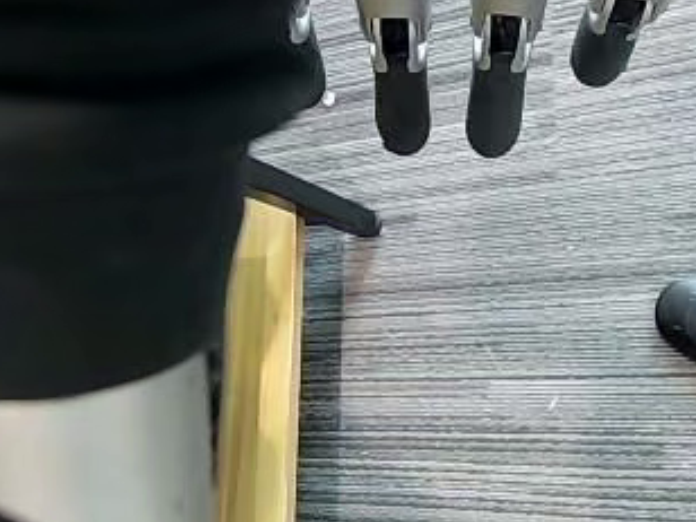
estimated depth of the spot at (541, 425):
0.568 m.
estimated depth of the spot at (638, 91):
0.553 m.
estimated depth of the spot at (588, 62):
0.146 m.
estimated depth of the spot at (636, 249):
0.540 m.
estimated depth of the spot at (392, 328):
0.654 m.
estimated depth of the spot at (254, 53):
0.055 m.
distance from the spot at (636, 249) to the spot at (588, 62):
0.437 m.
